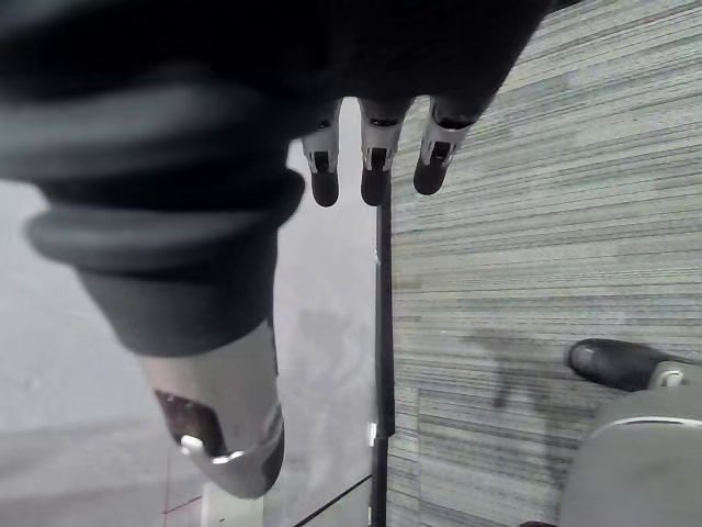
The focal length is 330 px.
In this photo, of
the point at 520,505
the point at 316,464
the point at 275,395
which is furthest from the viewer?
the point at 520,505

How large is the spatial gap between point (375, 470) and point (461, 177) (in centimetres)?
60.8

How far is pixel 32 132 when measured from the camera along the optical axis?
1.59 inches

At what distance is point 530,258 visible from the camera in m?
0.61

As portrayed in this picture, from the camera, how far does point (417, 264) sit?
2.458 feet

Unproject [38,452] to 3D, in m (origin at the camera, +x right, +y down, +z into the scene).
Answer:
(-0.227, 0.134, 0.245)

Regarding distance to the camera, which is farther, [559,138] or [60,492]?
[559,138]

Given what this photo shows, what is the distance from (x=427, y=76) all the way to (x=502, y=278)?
2.114 ft

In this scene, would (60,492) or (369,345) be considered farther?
(369,345)

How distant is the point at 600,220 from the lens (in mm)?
556

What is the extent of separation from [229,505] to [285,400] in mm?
128

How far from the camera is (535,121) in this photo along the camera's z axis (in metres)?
0.64

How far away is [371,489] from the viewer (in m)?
0.58

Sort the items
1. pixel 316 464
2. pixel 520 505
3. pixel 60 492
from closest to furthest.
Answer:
pixel 60 492, pixel 316 464, pixel 520 505

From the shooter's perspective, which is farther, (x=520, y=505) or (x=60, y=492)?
(x=520, y=505)

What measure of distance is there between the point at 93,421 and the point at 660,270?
0.74 meters

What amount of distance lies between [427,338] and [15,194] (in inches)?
26.01

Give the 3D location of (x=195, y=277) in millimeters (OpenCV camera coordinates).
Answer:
(-24, 0, 55)

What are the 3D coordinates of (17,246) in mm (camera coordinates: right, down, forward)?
(-246, -22, 250)

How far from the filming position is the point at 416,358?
715mm

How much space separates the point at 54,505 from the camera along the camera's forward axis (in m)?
0.25

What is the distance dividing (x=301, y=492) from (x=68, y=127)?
1.688ft

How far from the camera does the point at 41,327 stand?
0.26 meters
